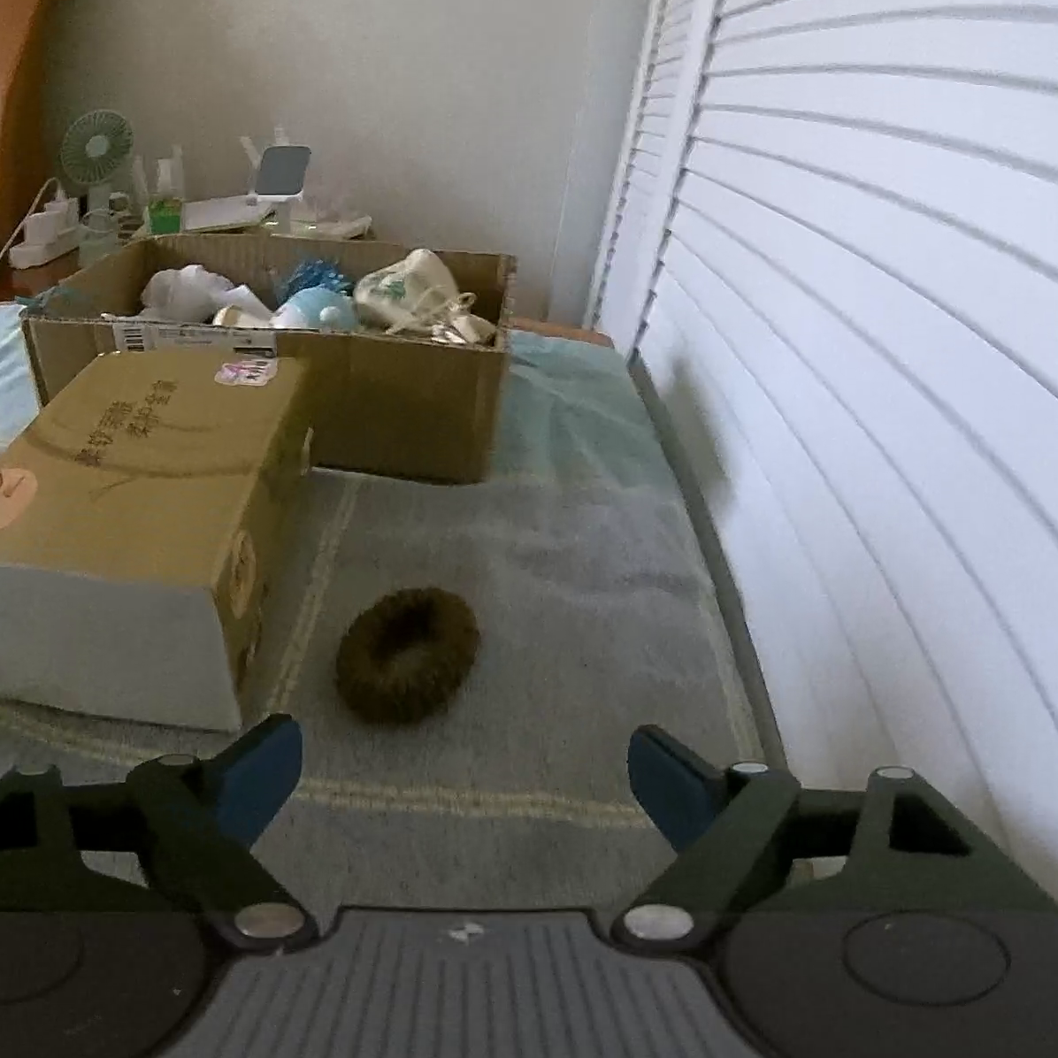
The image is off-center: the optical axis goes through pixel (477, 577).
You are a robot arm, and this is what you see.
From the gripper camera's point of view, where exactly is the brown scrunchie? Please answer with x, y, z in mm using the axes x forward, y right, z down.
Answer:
(200, -19, 25)
